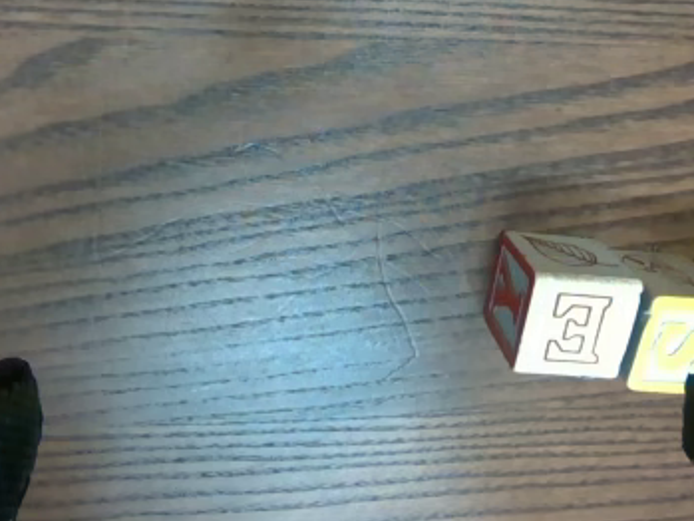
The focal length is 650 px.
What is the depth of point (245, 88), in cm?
17.3
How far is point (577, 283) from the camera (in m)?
0.17
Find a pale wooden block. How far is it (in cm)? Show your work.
Position in the image: (561, 307)
Edge pixels: (488, 299), (635, 312)
Size in the image = sqrt((635 - 488)**2 + (312 - 299)**2) = 148 px
True size ~ 4.1 cm
Depth = focal length * true size / size in the image = 650 * 4.1 / 148 = 18.0 cm
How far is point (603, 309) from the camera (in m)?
0.17
